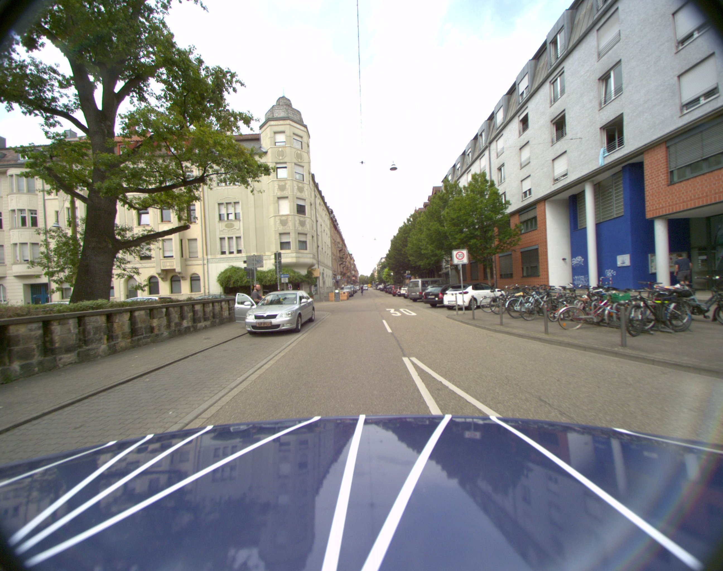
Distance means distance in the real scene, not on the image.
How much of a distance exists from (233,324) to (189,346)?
179 inches

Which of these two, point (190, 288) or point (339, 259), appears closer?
point (190, 288)

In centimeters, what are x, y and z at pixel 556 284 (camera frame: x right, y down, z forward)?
(1458, -31, 1911)

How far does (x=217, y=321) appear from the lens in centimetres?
1056

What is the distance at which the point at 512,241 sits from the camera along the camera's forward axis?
19.8 meters

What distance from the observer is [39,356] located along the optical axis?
4.81 m

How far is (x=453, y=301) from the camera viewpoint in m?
13.6

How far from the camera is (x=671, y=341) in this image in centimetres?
559

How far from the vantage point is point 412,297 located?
857 inches

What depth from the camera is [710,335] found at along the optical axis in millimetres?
5799

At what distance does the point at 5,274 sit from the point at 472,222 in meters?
46.4

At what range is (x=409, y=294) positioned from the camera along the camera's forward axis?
22265mm

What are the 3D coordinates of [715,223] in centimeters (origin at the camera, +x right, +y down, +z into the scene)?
(1777, -327, 1279)

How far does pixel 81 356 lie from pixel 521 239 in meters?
23.5

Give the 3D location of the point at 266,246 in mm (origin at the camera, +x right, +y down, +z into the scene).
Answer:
(-9970, -4325, 26303)

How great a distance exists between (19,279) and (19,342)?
123 ft

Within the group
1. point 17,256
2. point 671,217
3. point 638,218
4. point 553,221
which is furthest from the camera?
point 17,256

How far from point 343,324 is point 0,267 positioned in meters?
40.1

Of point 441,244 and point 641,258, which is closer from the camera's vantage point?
point 641,258

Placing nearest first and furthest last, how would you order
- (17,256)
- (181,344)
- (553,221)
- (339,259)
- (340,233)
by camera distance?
(181,344) < (553,221) < (17,256) < (339,259) < (340,233)

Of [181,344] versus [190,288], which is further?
[190,288]

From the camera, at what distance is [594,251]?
15.5 m

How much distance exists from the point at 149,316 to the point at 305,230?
66.3 feet
